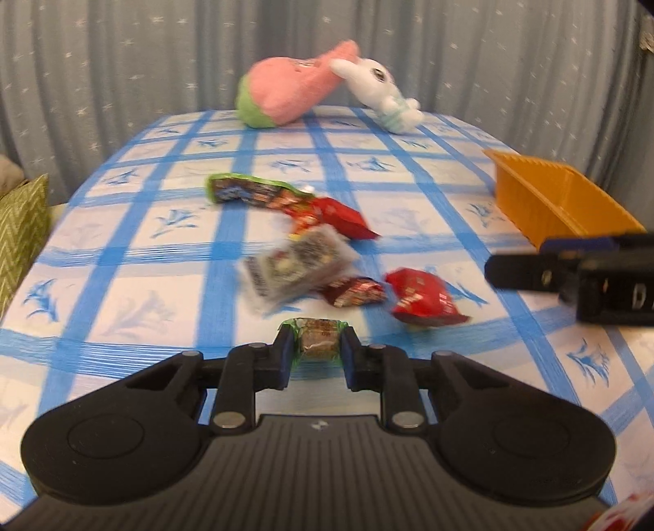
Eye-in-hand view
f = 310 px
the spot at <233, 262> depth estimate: 0.242 m
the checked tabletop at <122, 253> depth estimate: 0.240 m
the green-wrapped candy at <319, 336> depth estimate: 0.141 m
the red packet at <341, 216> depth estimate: 0.252 m
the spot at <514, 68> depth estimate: 0.641 m
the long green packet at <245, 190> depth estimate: 0.291 m
